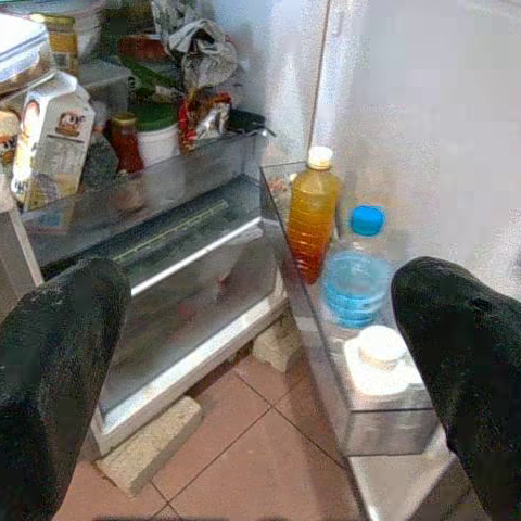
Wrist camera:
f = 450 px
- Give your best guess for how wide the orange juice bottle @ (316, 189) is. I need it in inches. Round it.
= 2
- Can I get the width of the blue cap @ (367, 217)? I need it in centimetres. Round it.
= 3
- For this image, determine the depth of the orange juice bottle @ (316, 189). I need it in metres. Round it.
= 0.53
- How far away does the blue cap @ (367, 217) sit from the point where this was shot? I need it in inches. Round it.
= 17
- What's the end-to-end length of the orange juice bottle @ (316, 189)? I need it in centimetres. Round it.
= 16
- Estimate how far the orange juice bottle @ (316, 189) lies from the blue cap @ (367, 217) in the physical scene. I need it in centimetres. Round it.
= 12
